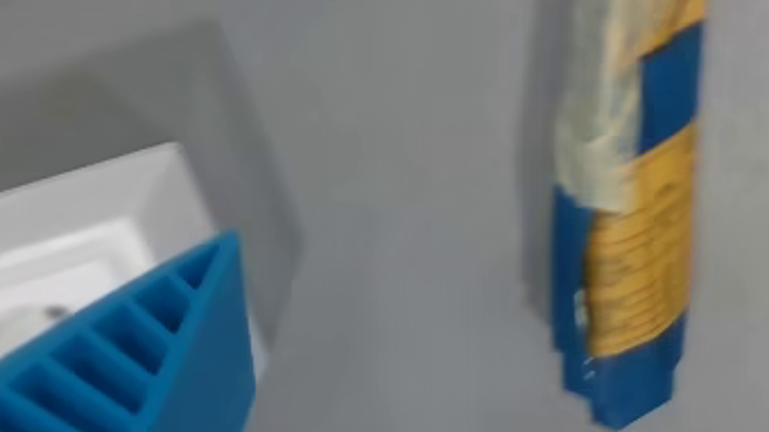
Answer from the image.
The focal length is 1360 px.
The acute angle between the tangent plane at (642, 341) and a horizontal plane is 37 deg.
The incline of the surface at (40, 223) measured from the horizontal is 87 deg.
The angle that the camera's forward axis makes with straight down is 23 deg.
